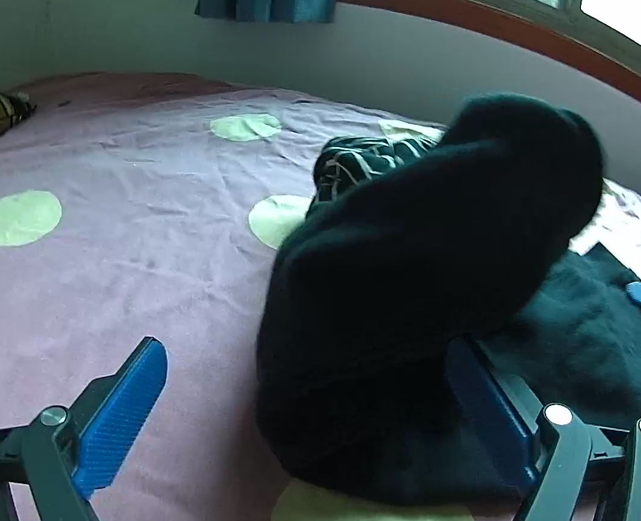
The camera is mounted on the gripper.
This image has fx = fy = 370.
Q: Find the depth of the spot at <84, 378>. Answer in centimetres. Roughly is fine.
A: about 19 cm
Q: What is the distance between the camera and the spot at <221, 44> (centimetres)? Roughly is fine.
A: about 75 cm
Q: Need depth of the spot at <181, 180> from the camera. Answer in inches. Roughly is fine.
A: about 16 in
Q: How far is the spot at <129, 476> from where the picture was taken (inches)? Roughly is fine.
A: about 6 in
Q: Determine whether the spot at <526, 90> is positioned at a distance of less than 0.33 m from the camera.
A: no
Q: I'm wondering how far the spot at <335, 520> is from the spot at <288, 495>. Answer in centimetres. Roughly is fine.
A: about 3 cm
